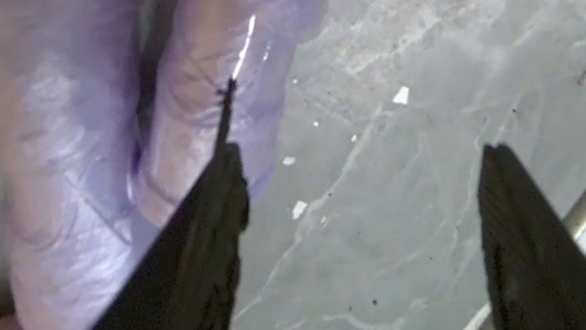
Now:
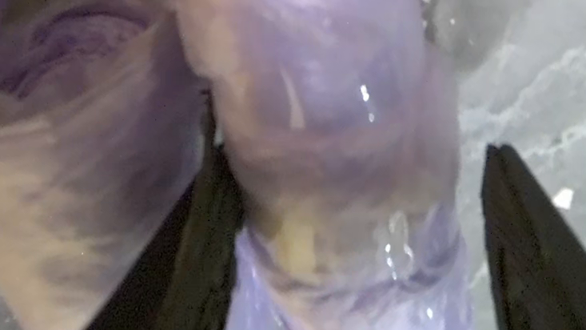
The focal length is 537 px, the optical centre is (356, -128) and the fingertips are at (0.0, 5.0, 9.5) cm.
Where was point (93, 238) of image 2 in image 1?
[67, 67]
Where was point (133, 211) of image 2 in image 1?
[93, 54]
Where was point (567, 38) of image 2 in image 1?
out of view
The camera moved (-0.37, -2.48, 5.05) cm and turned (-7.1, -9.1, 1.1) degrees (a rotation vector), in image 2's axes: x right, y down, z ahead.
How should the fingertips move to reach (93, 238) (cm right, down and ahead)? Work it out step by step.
In image 1: (67, 67)
Lens distortion: small
Corrected for the turn = (67, 67) rotated by (7.1, 9.1, -1.1) degrees = (180, -12)
Parallax in y = -12 − 238 = -250 px
Pixels from centre = -12 − (-128) = 116 px
Depth = (focal length × move down − pixels from centre × move ahead) ÷ parallax = (537 × (-2.48) − 116 × 5.05) ÷ (-250) = (-1331.76 − 585.8) ÷ (-250) = -1917.56 ÷ (-250) = 7.7 cm
Right of the camera ≈ -3.8 cm
Down from the camera ≈ 4.9 cm
Offset = (right, down, depth) − fingertips = (-3.8, 4.9, 7.7) − (0.0, 5.0, 9.5) = (-3.8, -0.1, -1.8) cm
Between the fingers? maybe
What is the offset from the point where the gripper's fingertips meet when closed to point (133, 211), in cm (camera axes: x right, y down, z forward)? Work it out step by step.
In image 1: (93, 54)
Lens distortion: small
Corrected for the turn = (93, 54) rotated by (7.1, 9.1, -1.1) degrees = (201, -22)
Parallax in y = -22 − 211 = -233 px
Pixels from centre = -22 − (-128) = 106 px
Depth = (focal length × move down − pixels from centre × move ahead) ÷ parallax = (537 × (-2.48) − 106 × 5.05) ÷ (-233) = (-1331.76 − 535.3) ÷ (-233) = -1867.06 ÷ (-233) = 8.0 cm
Right of the camera ≈ -3.3 cm
Down from the camera ≈ 4.7 cm
Offset = (right, down, depth) − fingertips = (-3.3, 4.7, 8.0) − (0.0, 5.0, 9.5) = (-3.3, -0.3, -1.5) cm
Between the fingers? maybe
